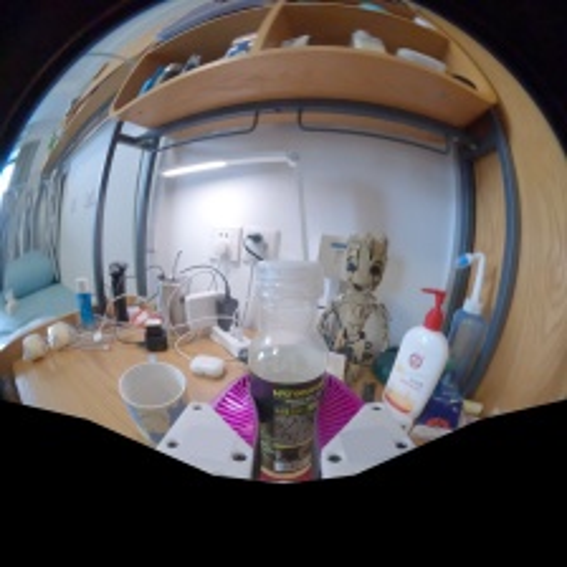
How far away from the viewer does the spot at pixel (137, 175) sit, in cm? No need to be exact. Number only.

53

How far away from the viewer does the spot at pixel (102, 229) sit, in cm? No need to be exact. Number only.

40

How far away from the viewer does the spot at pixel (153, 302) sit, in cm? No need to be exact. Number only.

58

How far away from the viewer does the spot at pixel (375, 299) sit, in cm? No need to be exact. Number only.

34

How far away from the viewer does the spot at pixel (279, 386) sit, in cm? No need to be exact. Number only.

10

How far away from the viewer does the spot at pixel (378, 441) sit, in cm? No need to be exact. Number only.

6

